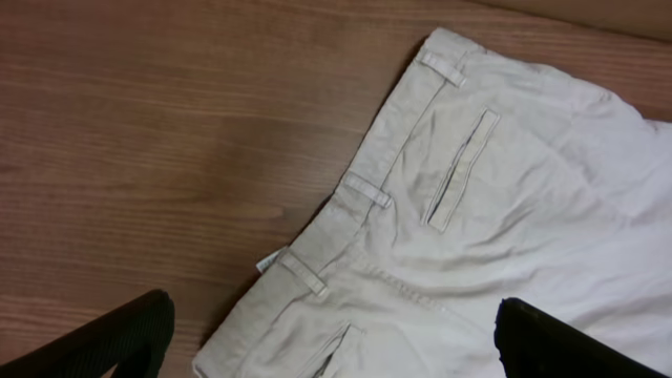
If the pocket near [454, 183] were moved to the opposite side of the gripper, would it then be to the left of the gripper from the camera's view?

yes

Does a rightward nudge carry the pocket toward the centre or away from the centre of the image?

away from the centre

